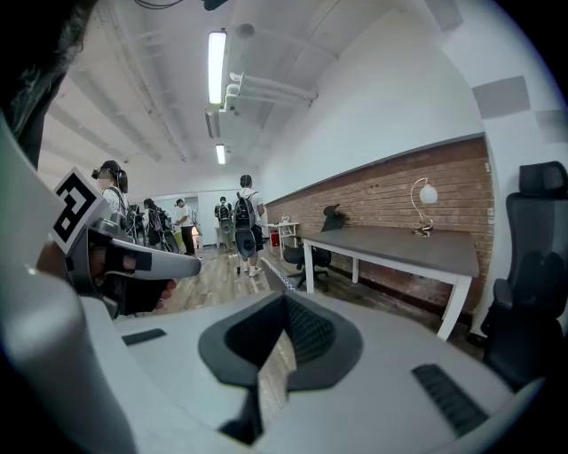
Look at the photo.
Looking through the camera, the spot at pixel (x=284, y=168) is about 3.0 m away.
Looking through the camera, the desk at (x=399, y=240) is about 0.7 m away.
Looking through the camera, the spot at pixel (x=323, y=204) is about 2.1 m away.
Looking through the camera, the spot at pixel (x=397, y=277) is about 1.1 m away.
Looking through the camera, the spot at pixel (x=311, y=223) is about 2.4 m away.
